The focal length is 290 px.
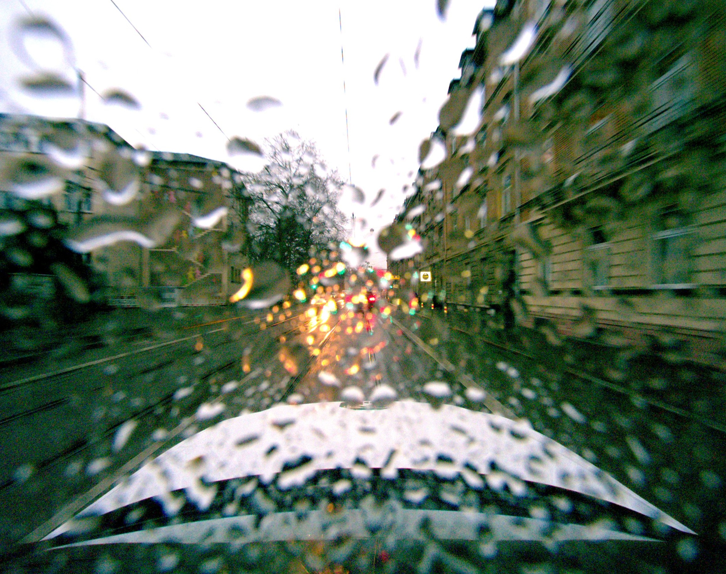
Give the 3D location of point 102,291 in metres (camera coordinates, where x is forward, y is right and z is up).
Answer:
(22.16, -20.03, -0.32)

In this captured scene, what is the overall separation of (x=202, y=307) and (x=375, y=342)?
74.4 feet

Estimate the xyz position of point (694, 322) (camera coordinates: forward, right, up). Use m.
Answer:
(6.16, 6.89, -0.73)

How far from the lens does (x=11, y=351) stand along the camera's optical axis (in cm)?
736

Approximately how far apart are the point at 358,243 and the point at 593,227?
35.0 meters

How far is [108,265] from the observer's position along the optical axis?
22.7 m

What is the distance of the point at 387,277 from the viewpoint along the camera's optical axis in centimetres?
4543

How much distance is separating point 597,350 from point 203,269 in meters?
30.4

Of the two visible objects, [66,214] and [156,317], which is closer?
[66,214]

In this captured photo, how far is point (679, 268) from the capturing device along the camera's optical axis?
712cm

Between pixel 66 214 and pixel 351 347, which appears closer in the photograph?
pixel 351 347

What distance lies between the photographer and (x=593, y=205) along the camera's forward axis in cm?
783

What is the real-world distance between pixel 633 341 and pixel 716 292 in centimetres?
222

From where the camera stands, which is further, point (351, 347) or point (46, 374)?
point (351, 347)

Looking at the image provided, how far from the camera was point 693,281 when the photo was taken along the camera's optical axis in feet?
20.1

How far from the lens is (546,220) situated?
968cm

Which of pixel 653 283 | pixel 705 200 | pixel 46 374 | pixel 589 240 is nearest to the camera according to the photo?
pixel 46 374

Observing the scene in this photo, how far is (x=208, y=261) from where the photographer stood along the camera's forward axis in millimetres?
28573

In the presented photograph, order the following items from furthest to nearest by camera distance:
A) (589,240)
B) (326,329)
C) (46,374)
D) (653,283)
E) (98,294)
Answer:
(98,294)
(326,329)
(589,240)
(653,283)
(46,374)

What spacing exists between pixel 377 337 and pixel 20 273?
15.5 metres

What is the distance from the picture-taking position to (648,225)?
23.9 feet

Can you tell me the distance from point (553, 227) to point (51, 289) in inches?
813

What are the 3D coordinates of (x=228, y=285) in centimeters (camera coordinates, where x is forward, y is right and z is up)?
(2948, -1364, 17)
